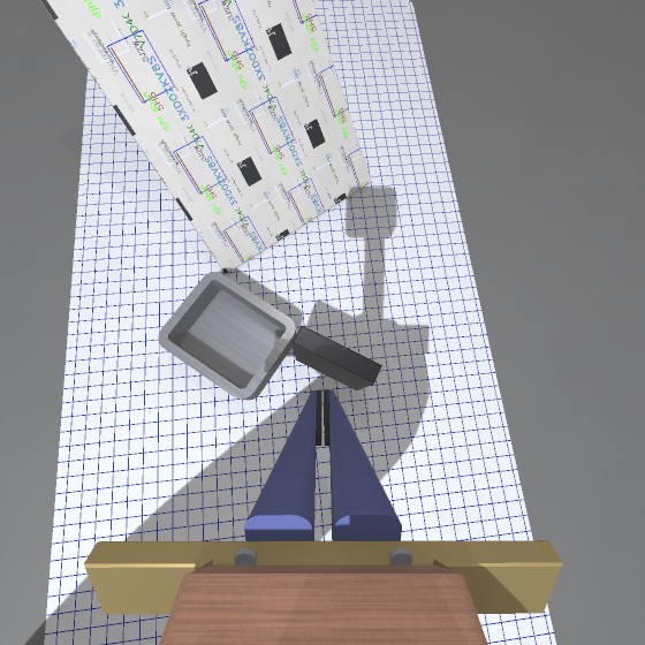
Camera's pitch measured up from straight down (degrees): 15
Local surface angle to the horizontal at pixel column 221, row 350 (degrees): 0
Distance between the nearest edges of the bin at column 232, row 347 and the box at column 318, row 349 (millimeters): 7
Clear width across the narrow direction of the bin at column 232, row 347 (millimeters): 53
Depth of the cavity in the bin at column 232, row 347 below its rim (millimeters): 23
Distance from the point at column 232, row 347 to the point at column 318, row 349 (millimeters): 91
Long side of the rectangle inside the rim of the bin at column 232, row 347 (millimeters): 66
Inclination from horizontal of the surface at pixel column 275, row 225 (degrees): 45
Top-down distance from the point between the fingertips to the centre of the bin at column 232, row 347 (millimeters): 78
